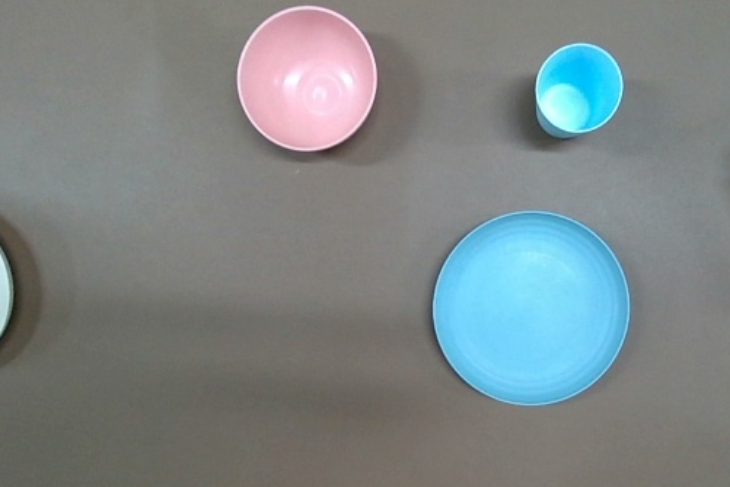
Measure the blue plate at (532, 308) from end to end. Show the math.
True span ≈ 20.4 cm
Opposite edges: (432, 309), (630, 309)
Span in pixels = 630 - 432 = 198 px
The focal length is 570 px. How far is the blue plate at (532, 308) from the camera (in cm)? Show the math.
Depth = focal length × true span / span in pixels = 570 × 20.4 / 198 = 58.7 cm
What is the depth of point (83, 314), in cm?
62.1
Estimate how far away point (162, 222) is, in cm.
60.8
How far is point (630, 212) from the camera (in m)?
0.583
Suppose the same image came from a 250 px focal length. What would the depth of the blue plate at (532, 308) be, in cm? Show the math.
Depth = focal length × true span / span in pixels = 250 × 20.4 / 198 = 25.8 cm
